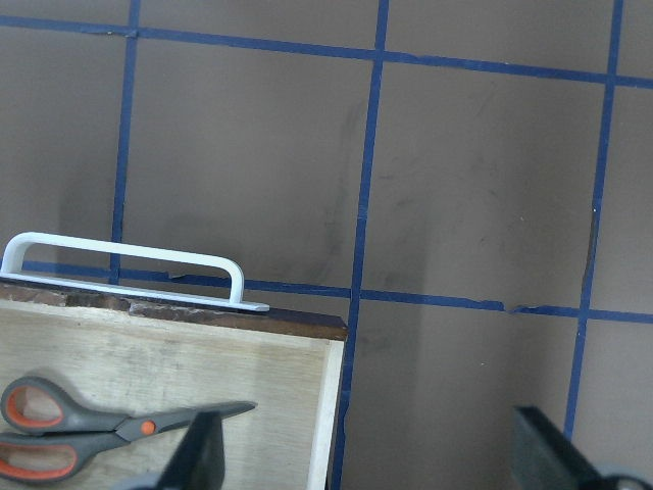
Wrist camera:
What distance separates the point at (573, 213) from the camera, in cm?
~48.6cm

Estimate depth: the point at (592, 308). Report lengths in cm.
~49.3cm

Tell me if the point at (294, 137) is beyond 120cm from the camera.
No

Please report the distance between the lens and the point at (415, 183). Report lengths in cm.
~48.0cm

